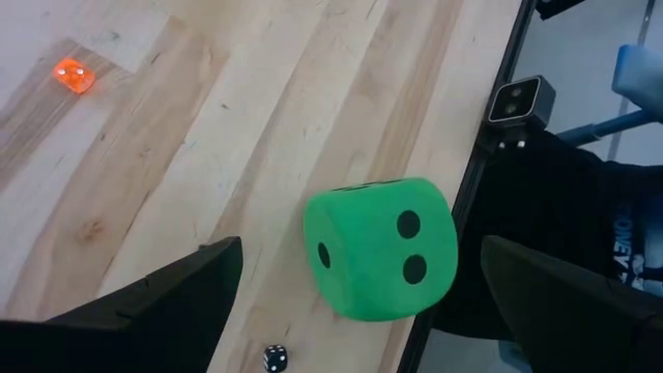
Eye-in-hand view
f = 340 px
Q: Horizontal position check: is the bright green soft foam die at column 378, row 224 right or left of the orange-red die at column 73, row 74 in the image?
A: right
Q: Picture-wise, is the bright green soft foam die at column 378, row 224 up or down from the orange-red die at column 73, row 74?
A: down
